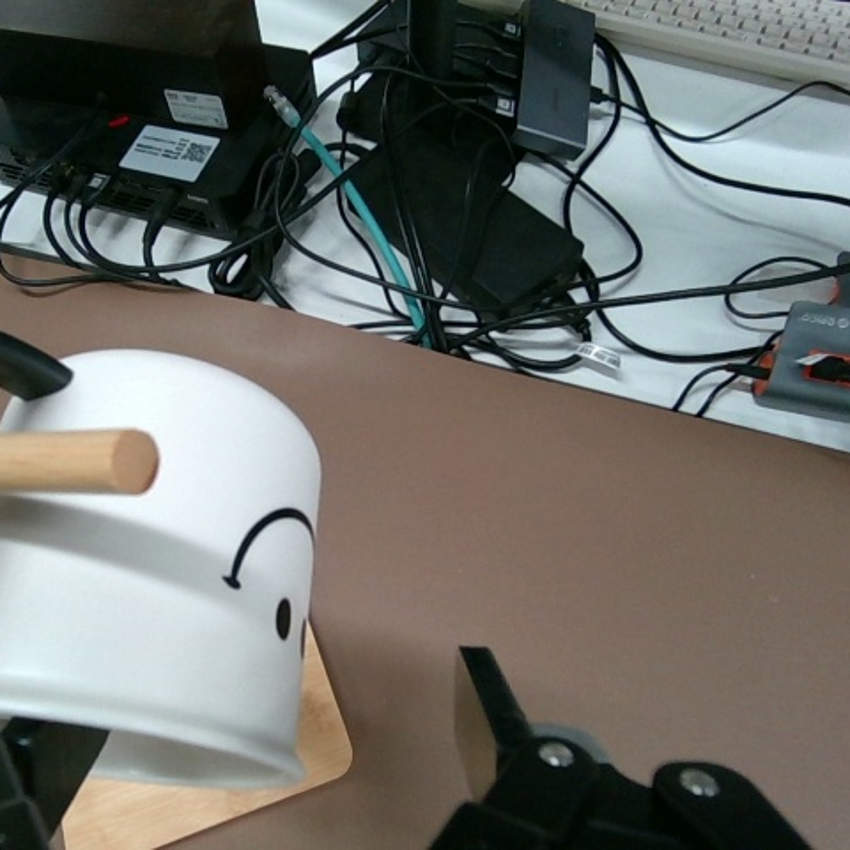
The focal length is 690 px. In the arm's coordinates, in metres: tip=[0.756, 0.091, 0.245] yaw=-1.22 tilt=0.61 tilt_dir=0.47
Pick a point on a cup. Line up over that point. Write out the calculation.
Cup: at (144, 567)
Going straight down, the gripper lands at: (281, 692)
Error right in the picture ≈ -0.021 m
Error up in the picture ≈ 0.017 m
Picture right, in the arm's axes = (cos(yaw), sin(yaw)) = (cos(-1.22), sin(-1.22)) = (0.344, -0.939)
Picture up, in the arm's axes = (-sin(yaw), cos(yaw)) = (0.939, 0.344)
Move = error right × picture right + error up × picture up = -0.021 × (0.344, -0.939) + 0.017 × (0.939, 0.344) = (0.009, 0.026) m
Target = tip + move = (0.756, 0.091) + (0.009, 0.026) = (0.765, 0.117) m
Length of the move = √(0.009² + 0.026²) = 0.028 m
Already lined up (within 0.02 m)? 0.028 ≥ 0.02, so no
